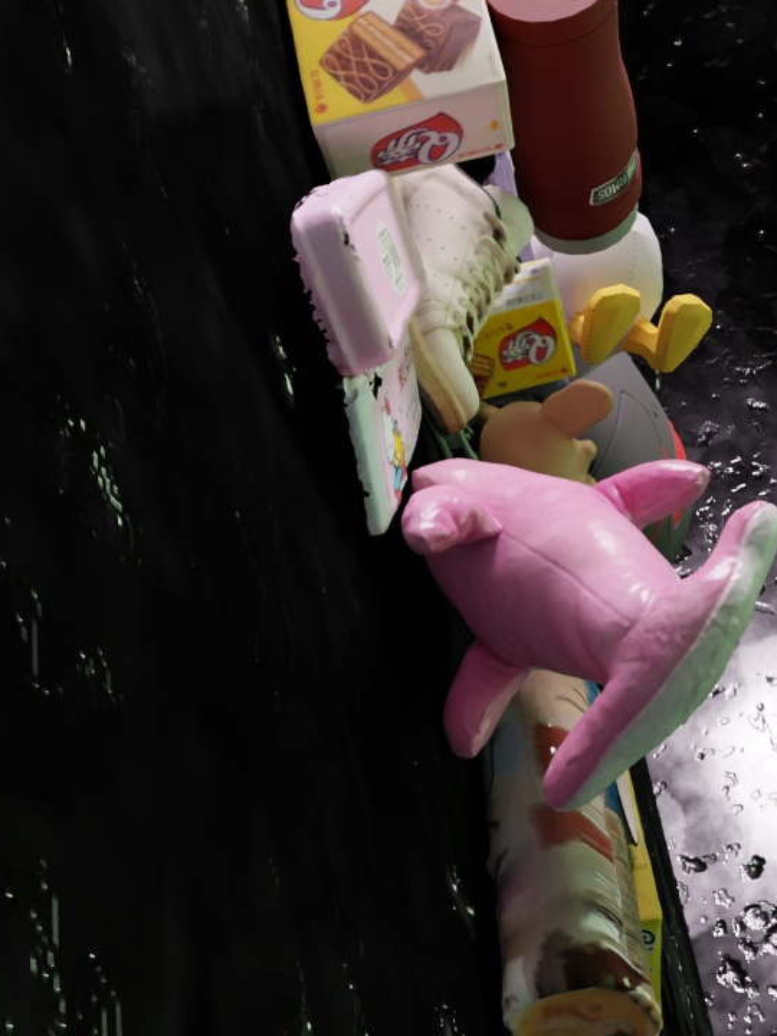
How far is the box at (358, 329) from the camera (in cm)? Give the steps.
Edge pixels: (310, 190), (395, 514)
Real span ≈ 16.6 cm
Span in pixels = √((395 - 310)² + (514 - 190)²) = 335 px
Focal length ≈ 1320 px
Depth = focal length × real span / span in pixels = 1320 × 16.6 / 335 = 65.4 cm
